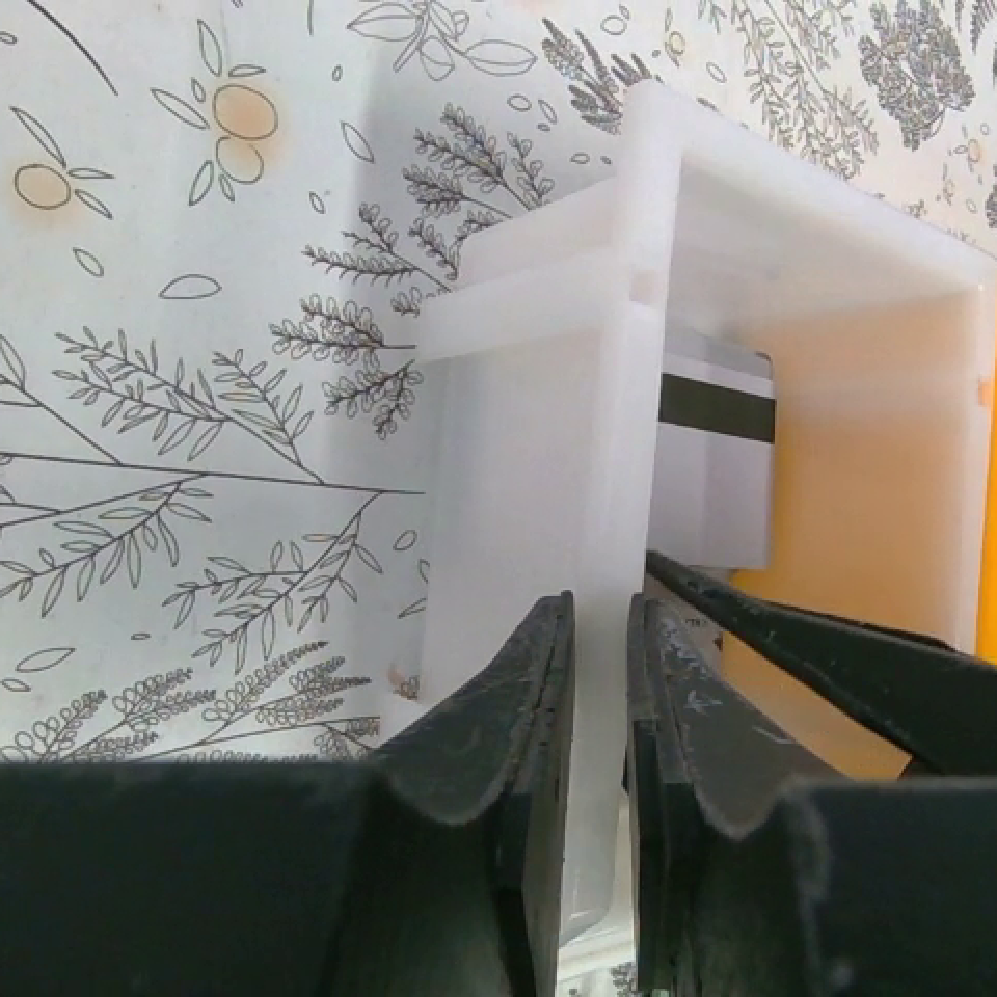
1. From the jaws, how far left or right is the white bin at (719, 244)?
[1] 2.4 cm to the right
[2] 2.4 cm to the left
1
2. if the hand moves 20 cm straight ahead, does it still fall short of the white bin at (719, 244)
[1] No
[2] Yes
1
